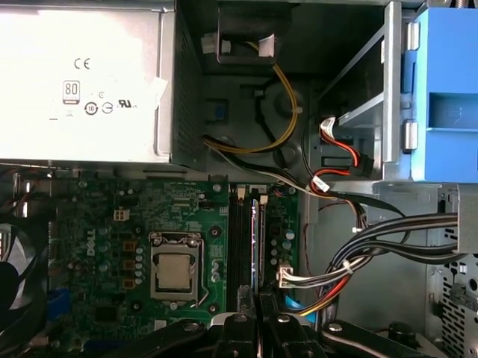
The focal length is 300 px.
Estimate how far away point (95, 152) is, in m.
0.147
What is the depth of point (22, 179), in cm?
25.0
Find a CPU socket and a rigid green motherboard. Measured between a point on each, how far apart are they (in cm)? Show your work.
CPU socket: pixel (176, 251), depth ≈ 28.3 cm
Rigid green motherboard: pixel (140, 245), depth ≈ 28.6 cm
Gap across the image ≈ 3.7 cm
Depth gap = 28.6 − 28.3 = 0.3 cm
Straight-line distance = √(gap across the image² + depth gap²) = √(3.7² + 0.3²) = 3.7 cm
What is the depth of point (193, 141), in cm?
22.1
